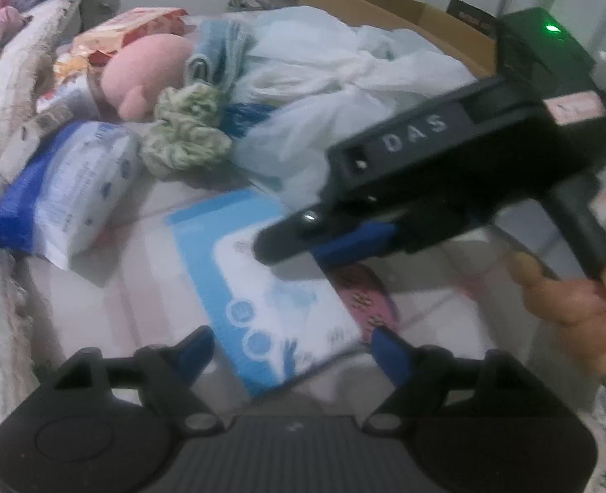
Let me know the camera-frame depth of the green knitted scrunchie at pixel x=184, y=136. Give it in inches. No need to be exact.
around 8 inches
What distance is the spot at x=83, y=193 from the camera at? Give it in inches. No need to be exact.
around 6 inches
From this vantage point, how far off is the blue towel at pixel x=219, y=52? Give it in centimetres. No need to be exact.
around 23 centimetres
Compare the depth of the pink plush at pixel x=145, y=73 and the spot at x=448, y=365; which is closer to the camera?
the spot at x=448, y=365
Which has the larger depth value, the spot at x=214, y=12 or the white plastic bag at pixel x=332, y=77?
the spot at x=214, y=12
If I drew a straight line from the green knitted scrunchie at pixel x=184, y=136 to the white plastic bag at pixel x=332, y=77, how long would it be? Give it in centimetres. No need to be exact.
around 11 centimetres
